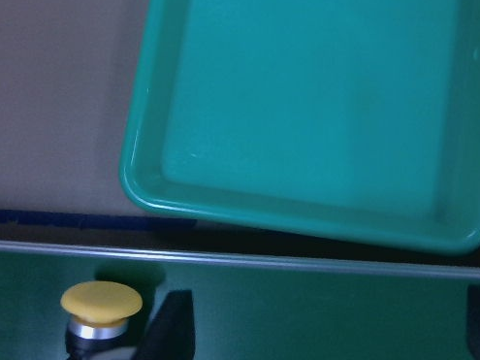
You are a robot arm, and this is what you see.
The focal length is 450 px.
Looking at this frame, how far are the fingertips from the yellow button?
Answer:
0.149 m
